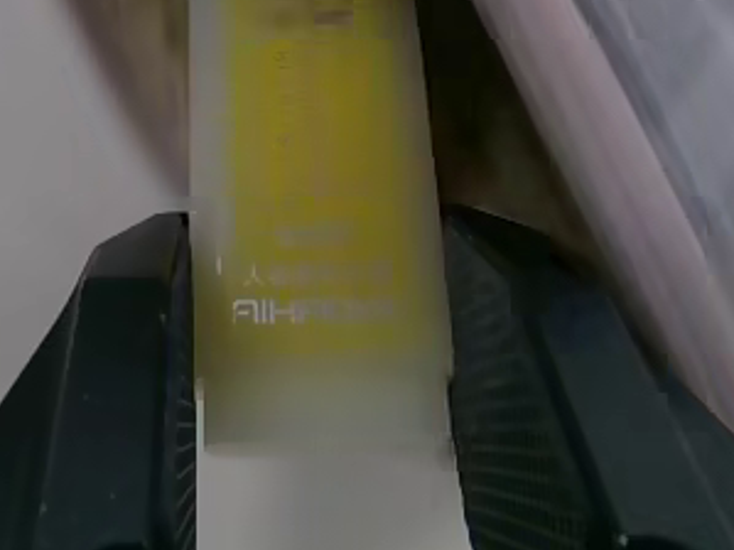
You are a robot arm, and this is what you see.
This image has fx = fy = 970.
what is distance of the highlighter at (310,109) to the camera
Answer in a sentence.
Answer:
The range from the camera to the highlighter at (310,109) is 9.4 cm.
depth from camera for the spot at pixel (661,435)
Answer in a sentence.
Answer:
The picture puts the spot at pixel (661,435) at a depth of 6.8 cm.
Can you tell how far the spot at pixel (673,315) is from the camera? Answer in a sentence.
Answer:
Relative to the camera, the spot at pixel (673,315) sits at a depth of 7.7 cm.
